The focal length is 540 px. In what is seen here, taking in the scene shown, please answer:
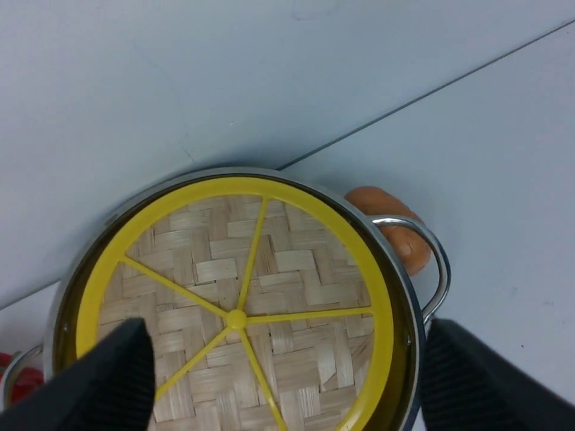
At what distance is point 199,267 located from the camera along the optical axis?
1.232 ft

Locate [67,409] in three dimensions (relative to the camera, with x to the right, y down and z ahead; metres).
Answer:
(-0.032, 0.029, 0.079)

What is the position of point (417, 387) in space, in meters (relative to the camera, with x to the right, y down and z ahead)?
(0.090, 0.120, 0.377)

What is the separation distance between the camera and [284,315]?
1.203 ft

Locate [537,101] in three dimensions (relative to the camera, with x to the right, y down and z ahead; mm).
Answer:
(275, -126, 606)

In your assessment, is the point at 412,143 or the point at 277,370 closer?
the point at 277,370

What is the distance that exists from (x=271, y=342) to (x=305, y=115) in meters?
0.173

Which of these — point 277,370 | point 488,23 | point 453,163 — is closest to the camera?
point 277,370

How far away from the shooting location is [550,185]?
55.9cm

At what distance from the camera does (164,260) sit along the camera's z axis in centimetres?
37.4

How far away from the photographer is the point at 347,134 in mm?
520

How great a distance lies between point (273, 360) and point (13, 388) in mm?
180

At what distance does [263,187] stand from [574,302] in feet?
1.033

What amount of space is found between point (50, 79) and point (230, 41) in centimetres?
9.9

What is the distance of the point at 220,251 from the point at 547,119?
1.357 feet

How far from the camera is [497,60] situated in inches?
23.43

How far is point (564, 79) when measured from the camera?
0.621 meters

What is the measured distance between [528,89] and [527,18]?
0.123m

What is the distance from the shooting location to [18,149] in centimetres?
27.7

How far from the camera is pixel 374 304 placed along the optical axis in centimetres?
38.3

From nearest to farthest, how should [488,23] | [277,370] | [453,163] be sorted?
[277,370], [488,23], [453,163]

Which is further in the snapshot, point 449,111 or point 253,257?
point 449,111

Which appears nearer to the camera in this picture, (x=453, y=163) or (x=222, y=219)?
(x=222, y=219)
